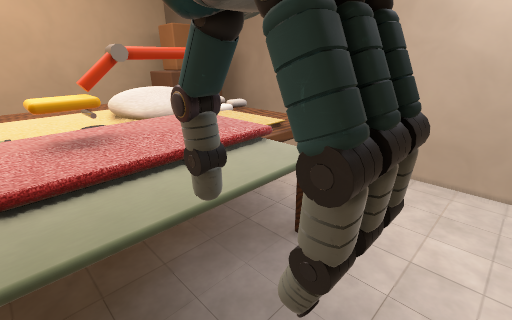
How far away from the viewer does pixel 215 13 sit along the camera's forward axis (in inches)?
7.22

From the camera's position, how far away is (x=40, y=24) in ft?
7.864

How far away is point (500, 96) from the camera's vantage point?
1.794m

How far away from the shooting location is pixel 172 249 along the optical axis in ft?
4.960

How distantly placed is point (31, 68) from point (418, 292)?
333.0 centimetres

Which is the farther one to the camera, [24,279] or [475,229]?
[475,229]

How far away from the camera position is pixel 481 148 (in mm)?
1936

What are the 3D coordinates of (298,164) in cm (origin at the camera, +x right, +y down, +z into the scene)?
(1.9, 0.2, 11.9)

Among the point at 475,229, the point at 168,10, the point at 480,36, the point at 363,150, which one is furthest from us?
the point at 168,10

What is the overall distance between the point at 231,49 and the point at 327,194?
5.78 inches

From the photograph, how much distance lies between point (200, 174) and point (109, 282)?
135.2cm

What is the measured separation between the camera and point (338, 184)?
0.107 m

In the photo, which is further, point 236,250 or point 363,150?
point 236,250

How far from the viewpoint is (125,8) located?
2834mm

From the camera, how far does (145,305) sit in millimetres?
1167

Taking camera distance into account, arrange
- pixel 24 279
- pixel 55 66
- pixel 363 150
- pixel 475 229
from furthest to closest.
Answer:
pixel 55 66 → pixel 475 229 → pixel 24 279 → pixel 363 150

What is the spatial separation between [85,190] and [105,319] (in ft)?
2.603

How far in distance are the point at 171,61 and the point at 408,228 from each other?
2.620 m

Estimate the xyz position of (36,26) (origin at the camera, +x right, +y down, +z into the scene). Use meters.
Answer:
(-1.945, -1.183, 2.381)

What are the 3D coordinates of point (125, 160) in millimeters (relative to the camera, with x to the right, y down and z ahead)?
(-333, 1, 685)

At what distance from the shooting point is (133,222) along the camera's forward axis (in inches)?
19.50

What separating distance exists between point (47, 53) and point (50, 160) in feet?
8.089
